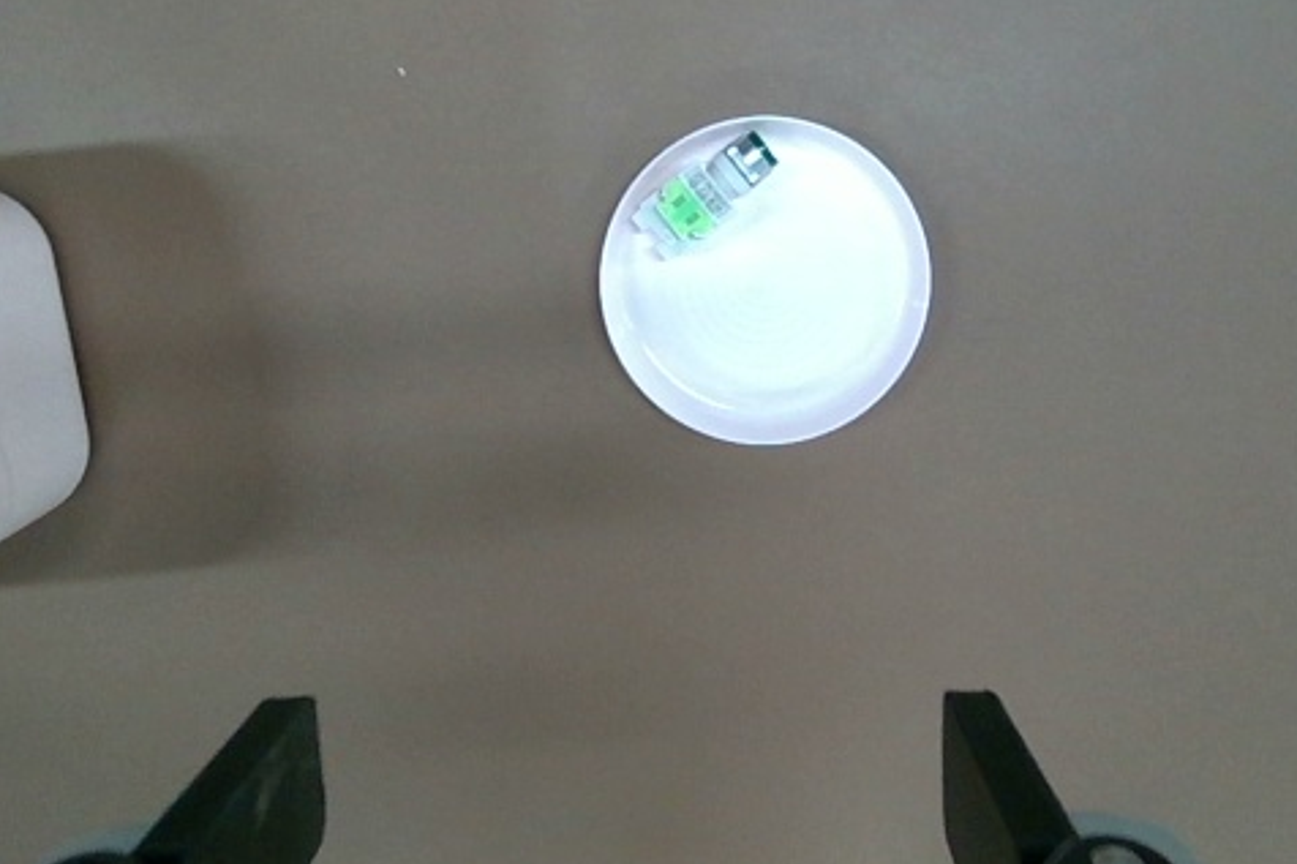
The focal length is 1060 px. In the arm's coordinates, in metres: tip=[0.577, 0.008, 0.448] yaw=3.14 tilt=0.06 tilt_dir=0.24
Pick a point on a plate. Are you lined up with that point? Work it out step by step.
Plate: at (769, 333)
Going straight down, the gripper lands at: (721, 327)
Offset right in the picture ≈ 0.028 m
Offset up in the picture ≈ -0.004 m
Picture right, in the arm's axes = (cos(yaw), sin(yaw)) = (cos(3.14), sin(3.14)) = (-1.000, 0.002)
Picture up, in the arm's axes = (-sin(yaw), cos(yaw)) = (-0.002, -1.000)
Move = offset right × picture right + offset up × picture up = 0.028 × (-1.000, 0.002) + (-0.004) × (-0.002, -1.000) = (-0.028, 0.004) m
Goal = tip + move = (0.577, 0.008) + (-0.028, 0.004) = (0.549, 0.012) m
Length of the move = √((-0.028)² + 0.004²) = 0.028 m
Lined up (within 0.02 m)? 0.028 ≥ 0.02, so no
